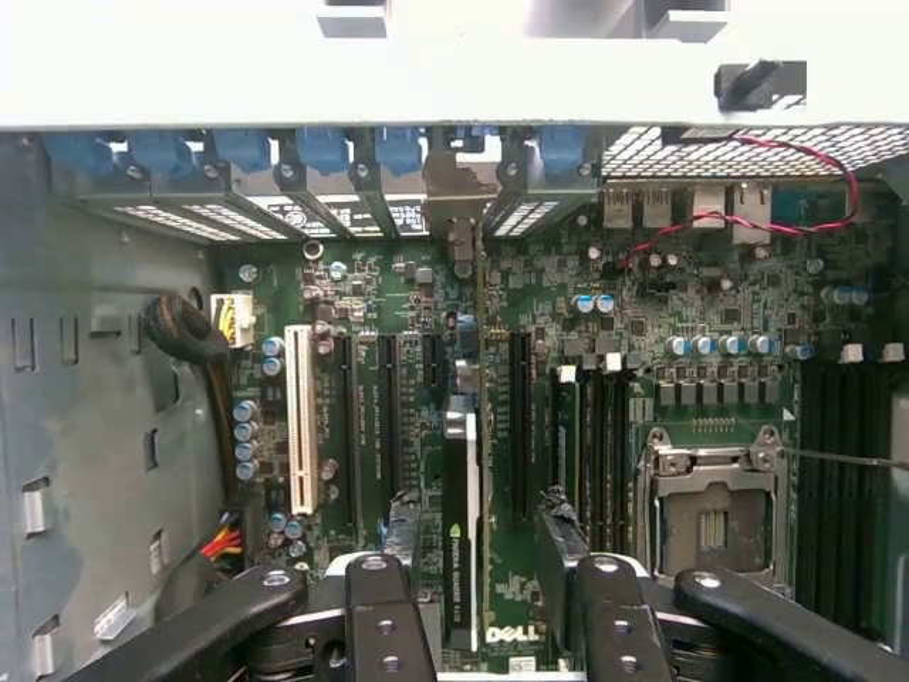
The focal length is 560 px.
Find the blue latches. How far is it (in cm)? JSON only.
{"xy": [323, 148], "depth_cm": 13.9}
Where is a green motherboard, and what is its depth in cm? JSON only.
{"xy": [683, 320], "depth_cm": 26.8}
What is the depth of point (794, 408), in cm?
27.3
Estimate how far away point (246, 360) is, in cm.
26.1
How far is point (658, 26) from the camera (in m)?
0.25
